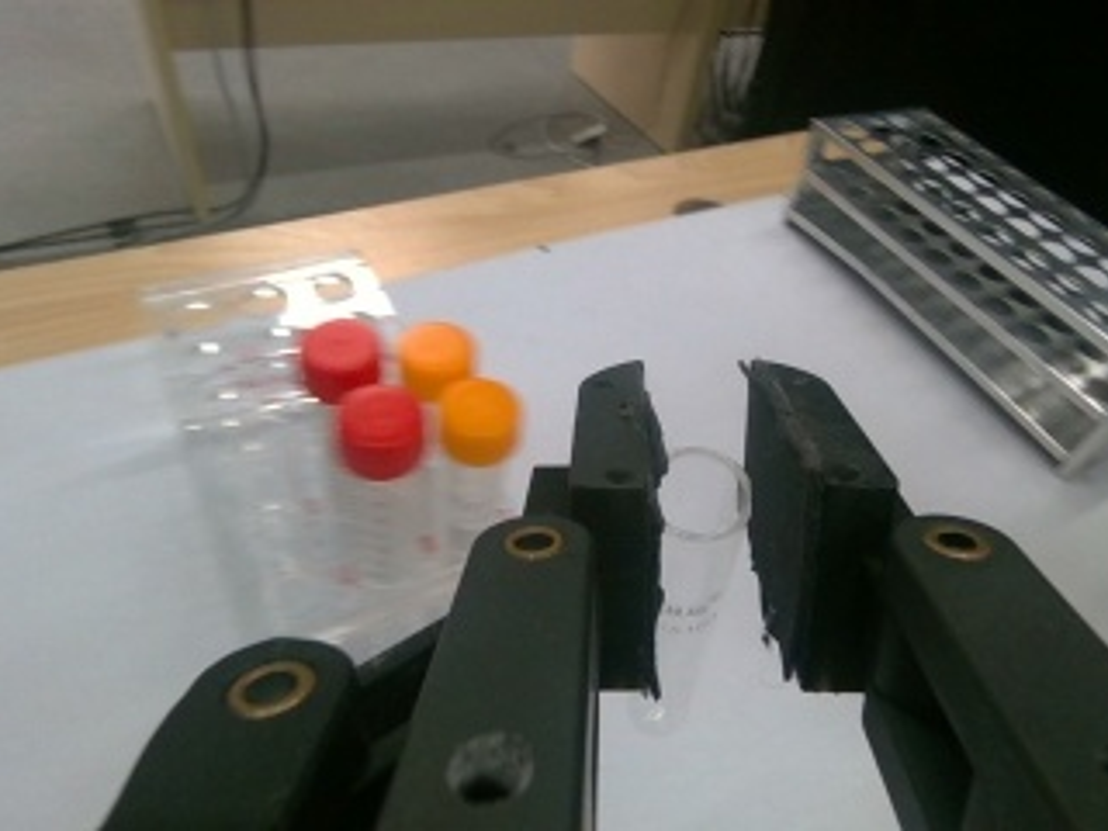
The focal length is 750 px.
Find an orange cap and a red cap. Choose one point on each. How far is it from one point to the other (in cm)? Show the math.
Orange cap: pixel (479, 403), depth ≈ 18.4 cm
Red cap: pixel (382, 431), depth ≈ 16.6 cm
Offset in the image plane ≈ 1.9 cm
Depth offset = 18.4 - 16.6 = 1.8 cm
Total distance = √(offset in the image plane² + depth offset²) = √(1.9² + 1.8²) = 2.6 cm
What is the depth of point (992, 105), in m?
1.154
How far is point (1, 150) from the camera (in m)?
1.542
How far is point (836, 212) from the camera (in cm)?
49.0
